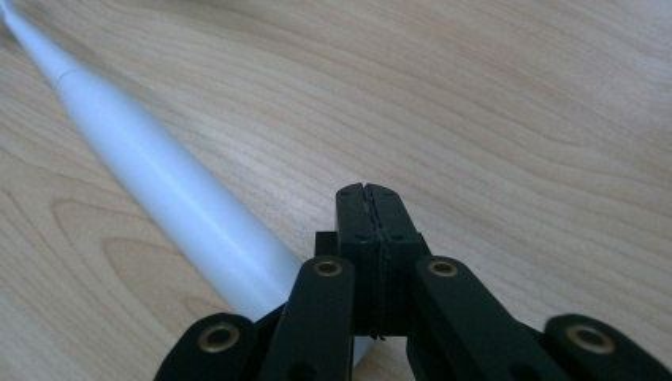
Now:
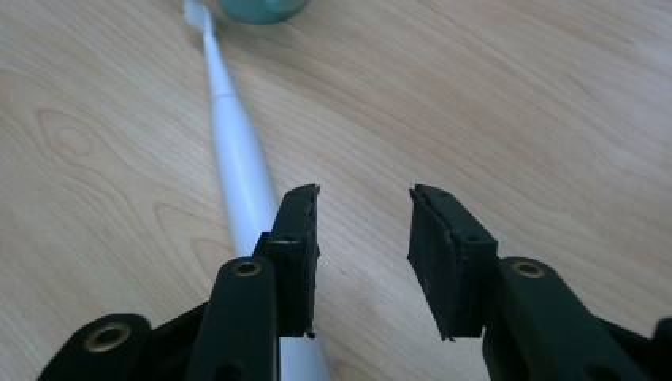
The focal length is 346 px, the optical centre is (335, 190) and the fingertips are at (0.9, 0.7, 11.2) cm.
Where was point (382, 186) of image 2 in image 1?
[348, 141]
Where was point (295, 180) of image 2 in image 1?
[234, 147]
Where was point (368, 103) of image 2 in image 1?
[322, 41]
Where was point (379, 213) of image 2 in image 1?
[347, 176]
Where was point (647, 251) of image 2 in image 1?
out of view
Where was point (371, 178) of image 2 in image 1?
[333, 132]
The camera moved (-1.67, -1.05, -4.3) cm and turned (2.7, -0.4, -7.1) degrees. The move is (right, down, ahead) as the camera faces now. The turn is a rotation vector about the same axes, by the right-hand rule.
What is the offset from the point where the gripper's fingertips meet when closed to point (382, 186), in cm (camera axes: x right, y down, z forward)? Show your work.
In image 1: (348, 141)
Lens distortion: small
With the camera's turn undone = (348, 141) rotated by (-2.7, 0.4, 7.1) degrees = (355, 160)
Parallax in x = 355 − 382 = -27 px
Pixels from centre = 355 − 335 = 20 px
Depth = (focal length × move right − pixels from centre × move ahead) ÷ parallax = (346 × (-1.67) − 20 × (-4.3)) ÷ (-27) = (-577.82 − (-86)) ÷ (-27) = -491.82 ÷ (-27) = 18.2 cm
Right of the camera = (x − centre x) × depth ÷ focal length = (382 − 335) × 18.2 ÷ 346 = 2.5 cm
Down from the camera = (y − centre y) × depth ÷ focal length = (186 − 190) × 18.2 ÷ 346 = -0.2 cm
From the fingertips = (right, down, depth) − fingertips = (2.5, -0.2, 18.2) − (0.9, 0.7, 11.2) = (1.6, -0.9, 7.0) cm
If I closed now, would that point be between the fingertips? no
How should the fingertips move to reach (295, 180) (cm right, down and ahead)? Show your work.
In image 1: (234, 147)
Lens distortion: small
With the camera's turn undone = (234, 147) rotated by (-2.7, 0.4, 7.1) degrees = (242, 152)
Parallax in x = 242 − 295 = -53 px
Pixels from centre = 242 − 335 = -93 px
Depth = (focal length × move right − pixels from centre × move ahead) ÷ parallax = (346 × (-1.67) − (-93) × (-4.3)) ÷ (-53) = (-577.82 − 399.9) ÷ (-53) = -977.72 ÷ (-53) = 18.4 cm
Right of the camera = (x − centre x) × depth ÷ focal length = (295 − 335) × 18.4 ÷ 346 = -2.1 cm
Down from the camera = (y − centre y) × depth ÷ focal length = (180 − 190) × 18.4 ÷ 346 = -0.5 cm
From the fingertips = (right, down, depth) − fingertips = (-2.1, -0.5, 18.4) − (0.9, 0.7, 11.2) = (-3.0, -1.2, 7.2) cm
If I closed now, would that point be between the fingertips? no
